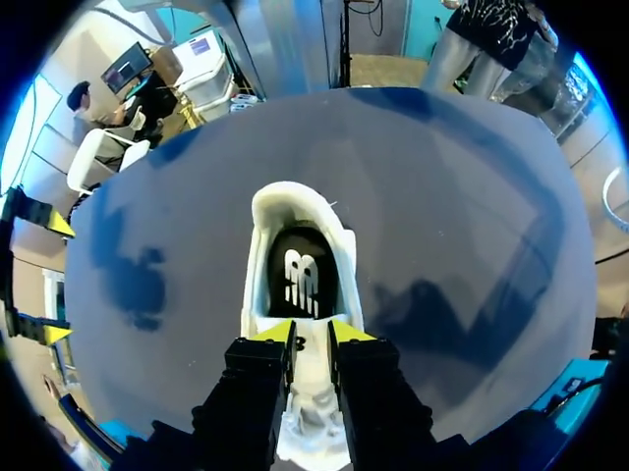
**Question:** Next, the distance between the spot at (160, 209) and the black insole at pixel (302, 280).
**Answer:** 0.271 meters

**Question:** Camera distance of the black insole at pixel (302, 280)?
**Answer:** 0.179 meters

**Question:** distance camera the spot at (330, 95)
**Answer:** 0.288 meters

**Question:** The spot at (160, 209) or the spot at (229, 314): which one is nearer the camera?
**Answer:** The spot at (229, 314)

